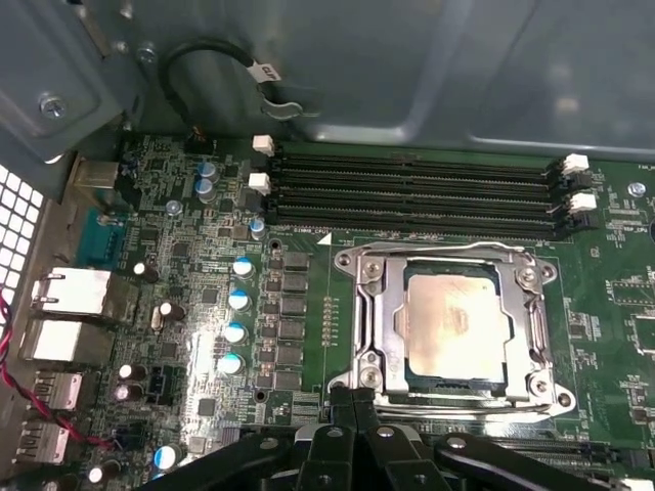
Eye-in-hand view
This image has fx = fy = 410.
I'm checking: the spot at pixel 603,444 further than 0.1 m from the camera?
yes
Is the spot at pixel 346,91 nearer to the camera than the spot at pixel 224,21, or the other way round?
the spot at pixel 224,21
Which has the lower depth value, the spot at pixel 366,440 or the cpu cover seen at 380,308?
the spot at pixel 366,440
Find the depth of the spot at pixel 261,233. [meters] A rough figure will do.
0.19 m
How far does the spot at pixel 506,363 lie from the point of view of this shot (meters)? A rough figure will do.
0.17 m
If I'm looking through this camera, how far away is the spot at pixel 24,140 (meters)? A rough figure will do.
0.14 m
